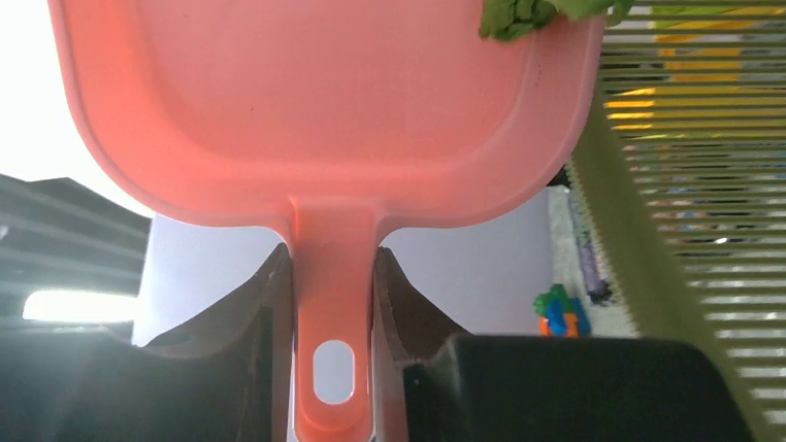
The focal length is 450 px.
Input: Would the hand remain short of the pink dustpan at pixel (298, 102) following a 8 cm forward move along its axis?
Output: nope
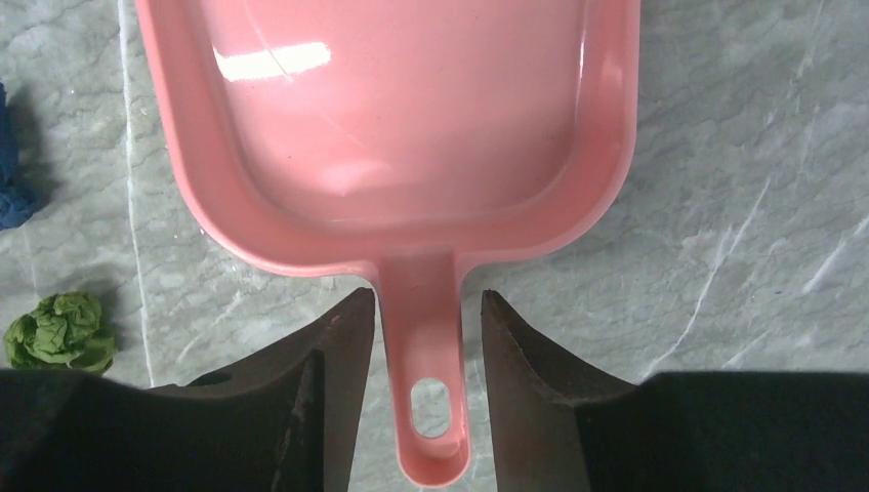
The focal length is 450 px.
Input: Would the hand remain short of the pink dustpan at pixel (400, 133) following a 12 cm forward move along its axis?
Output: nope
